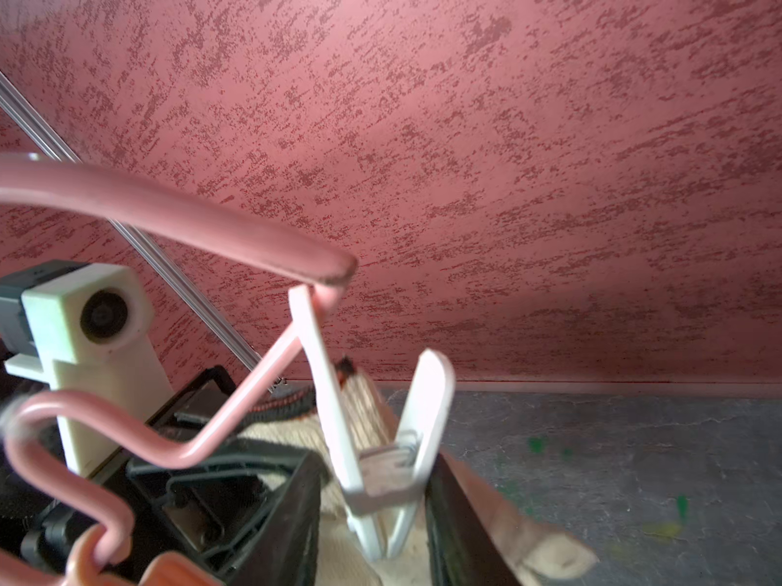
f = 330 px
(1) What distance is the white clothespin from the camera at? Round it.
Solution: 8 cm
